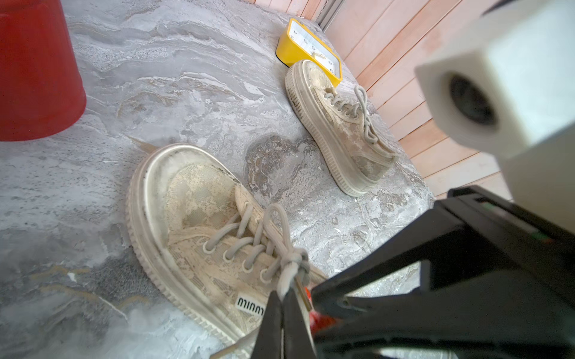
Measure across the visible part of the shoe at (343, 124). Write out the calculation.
Physical size ≈ 22.8 cm
Edges: (305, 59), (377, 183)
Size in the image = √((377 - 305)² + (183 - 59)²) = 143 px
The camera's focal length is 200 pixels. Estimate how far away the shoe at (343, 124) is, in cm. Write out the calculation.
Depth = focal length × physical size / size in the image = 200 × 22.8 / 143 = 31.9 cm
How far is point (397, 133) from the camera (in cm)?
63.5
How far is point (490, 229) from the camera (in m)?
0.087
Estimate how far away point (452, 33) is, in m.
0.492
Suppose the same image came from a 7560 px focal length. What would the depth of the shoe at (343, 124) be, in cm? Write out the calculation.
Depth = focal length × physical size / size in the image = 7560 × 22.8 / 143 = 1205.4 cm
